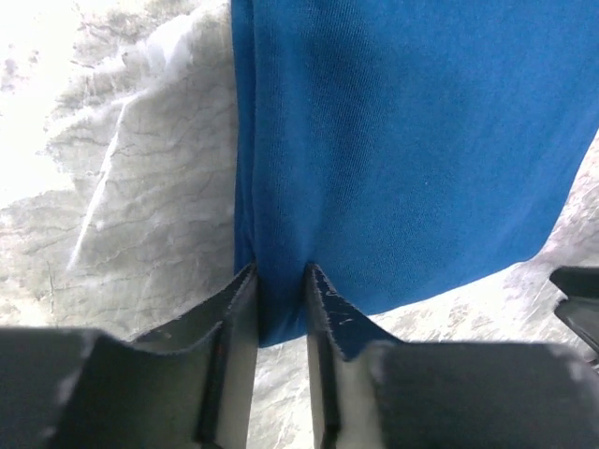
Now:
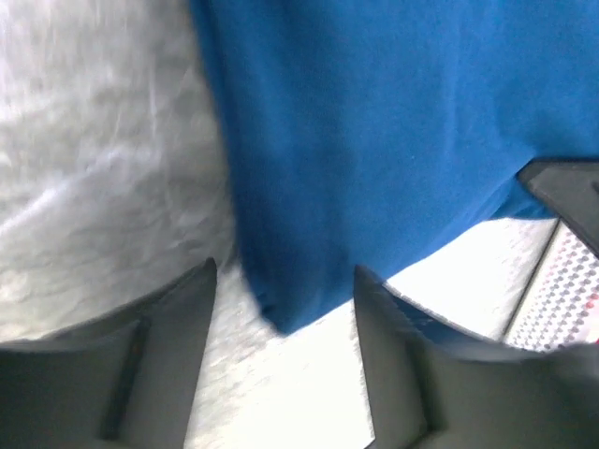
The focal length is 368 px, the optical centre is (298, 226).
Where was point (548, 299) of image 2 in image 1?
out of view
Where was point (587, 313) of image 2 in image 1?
out of view
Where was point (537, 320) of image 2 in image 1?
out of view
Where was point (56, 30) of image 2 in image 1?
out of view
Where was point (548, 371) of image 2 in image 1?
on the gripper
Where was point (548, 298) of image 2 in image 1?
out of view
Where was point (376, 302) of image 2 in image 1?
on the gripper
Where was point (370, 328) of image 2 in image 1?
on the gripper
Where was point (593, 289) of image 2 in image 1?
out of view
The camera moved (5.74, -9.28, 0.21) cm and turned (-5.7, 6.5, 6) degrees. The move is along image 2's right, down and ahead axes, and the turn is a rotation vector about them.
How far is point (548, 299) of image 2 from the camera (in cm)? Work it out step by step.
Match in image 1: out of view, so can't triangulate
Depth ≈ 44.3 cm
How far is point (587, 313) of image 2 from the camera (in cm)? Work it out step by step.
Match in image 1: out of view, so can't triangulate
Depth ≈ 41.1 cm
